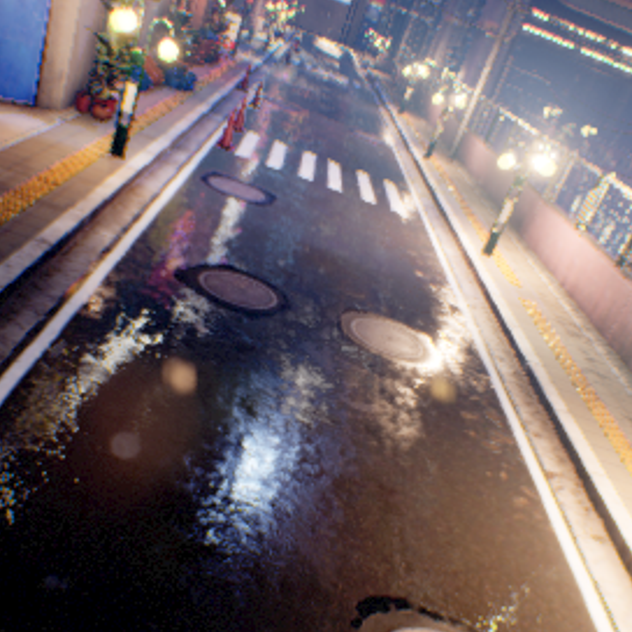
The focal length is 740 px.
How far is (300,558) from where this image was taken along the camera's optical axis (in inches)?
210

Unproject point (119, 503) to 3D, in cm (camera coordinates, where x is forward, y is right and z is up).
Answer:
(525, -140, -136)

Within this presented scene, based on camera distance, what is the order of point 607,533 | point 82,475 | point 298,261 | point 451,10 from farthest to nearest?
point 451,10 > point 298,261 > point 607,533 > point 82,475

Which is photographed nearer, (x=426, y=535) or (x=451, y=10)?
(x=426, y=535)

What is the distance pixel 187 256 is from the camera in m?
10.2

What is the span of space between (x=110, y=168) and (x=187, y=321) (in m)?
4.61

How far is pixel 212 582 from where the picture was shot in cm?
483

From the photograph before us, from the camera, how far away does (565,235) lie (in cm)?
1562

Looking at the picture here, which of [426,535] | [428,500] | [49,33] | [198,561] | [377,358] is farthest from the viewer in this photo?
[49,33]

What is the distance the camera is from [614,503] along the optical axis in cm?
734

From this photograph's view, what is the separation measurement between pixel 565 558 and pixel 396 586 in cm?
200

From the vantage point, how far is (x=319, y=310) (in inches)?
395

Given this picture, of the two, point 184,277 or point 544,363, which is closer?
point 184,277

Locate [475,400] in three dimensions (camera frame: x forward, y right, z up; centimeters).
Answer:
(904, 196, -109)

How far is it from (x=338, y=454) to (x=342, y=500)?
71 cm

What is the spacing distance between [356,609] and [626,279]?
9.54m

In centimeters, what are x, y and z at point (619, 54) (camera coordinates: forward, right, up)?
(5262, 2090, 1762)

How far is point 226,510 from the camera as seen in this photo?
18.3 ft

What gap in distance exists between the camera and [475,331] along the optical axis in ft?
37.7

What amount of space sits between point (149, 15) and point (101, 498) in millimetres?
17509

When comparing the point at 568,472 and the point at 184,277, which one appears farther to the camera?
the point at 184,277

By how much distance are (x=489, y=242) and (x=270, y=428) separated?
961cm

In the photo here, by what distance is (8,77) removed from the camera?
42.1ft
